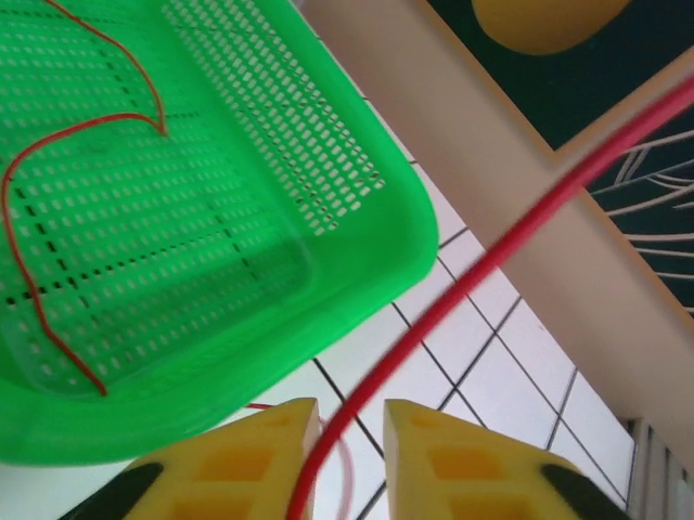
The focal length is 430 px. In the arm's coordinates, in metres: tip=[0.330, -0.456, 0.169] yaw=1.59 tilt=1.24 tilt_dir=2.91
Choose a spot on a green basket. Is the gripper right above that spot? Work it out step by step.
Green basket: at (206, 255)
Going straight down, the gripper lands at: (152, 517)
Offset right in the picture ~ -0.009 m, after correcting for the viewing angle (in raw pixels, the point is right of the landing spot)
Offset up in the picture ~ 0.146 m
Picture right, in the arm's axes = (cos(yaw), sin(yaw)) = (cos(1.59), sin(1.59)) = (-0.019, 1.000)
Picture up, in the arm's axes = (-sin(yaw), cos(yaw)) = (-1.000, -0.019)
Move = offset right * picture right + offset up * picture up = -0.009 * (-0.019, 1.000) + 0.146 * (-1.000, -0.019) = (-0.146, -0.012) m
New position = tip + move = (0.330, -0.456) + (-0.146, -0.012) = (0.184, -0.468) m
Length of the move = sqrt((-0.146)**2 + (-0.012)**2) = 0.146 m
Lined up (within 0.02 m)? 0.146 >= 0.02, so no
